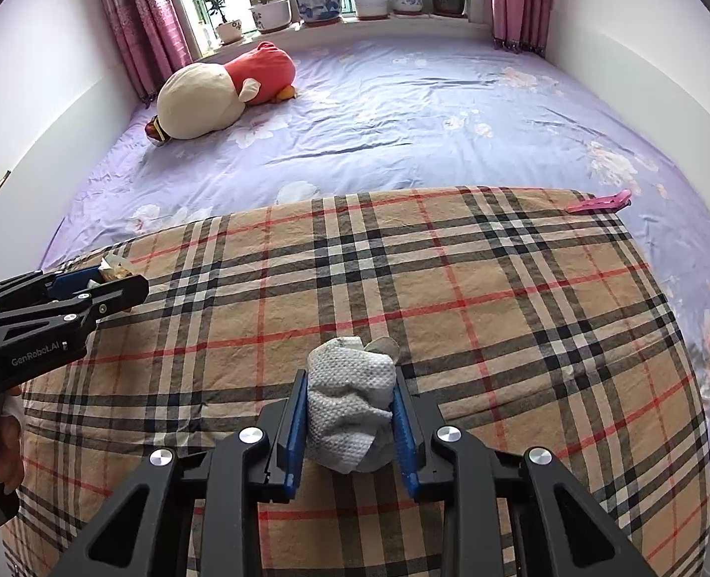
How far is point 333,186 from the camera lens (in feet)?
1.90

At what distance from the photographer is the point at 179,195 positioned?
640 millimetres

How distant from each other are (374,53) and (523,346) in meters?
1.41

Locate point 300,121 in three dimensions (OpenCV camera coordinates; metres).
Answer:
(-0.153, -0.478, 0.772)

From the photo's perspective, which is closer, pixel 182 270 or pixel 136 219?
pixel 182 270

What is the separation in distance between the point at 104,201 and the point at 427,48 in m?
1.44

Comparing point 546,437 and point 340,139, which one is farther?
point 340,139

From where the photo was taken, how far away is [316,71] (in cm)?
99.0

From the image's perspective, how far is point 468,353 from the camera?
0.431 feet

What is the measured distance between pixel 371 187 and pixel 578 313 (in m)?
0.49

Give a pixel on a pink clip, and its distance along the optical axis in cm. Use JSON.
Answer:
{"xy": [599, 203], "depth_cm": 18.4}

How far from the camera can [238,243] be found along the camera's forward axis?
0.19 meters

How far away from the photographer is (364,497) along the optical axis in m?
0.10

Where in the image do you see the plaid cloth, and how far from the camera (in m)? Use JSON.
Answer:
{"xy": [502, 281], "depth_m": 0.151}

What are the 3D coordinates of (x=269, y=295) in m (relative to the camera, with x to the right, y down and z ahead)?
(-0.047, 0.004, 0.163)

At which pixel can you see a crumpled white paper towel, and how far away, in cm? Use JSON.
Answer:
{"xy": [350, 410], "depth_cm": 9.5}

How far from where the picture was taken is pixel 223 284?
0.17 m

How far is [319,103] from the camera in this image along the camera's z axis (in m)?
0.83

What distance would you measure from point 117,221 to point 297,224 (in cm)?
72.1

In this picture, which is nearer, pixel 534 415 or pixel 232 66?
pixel 534 415
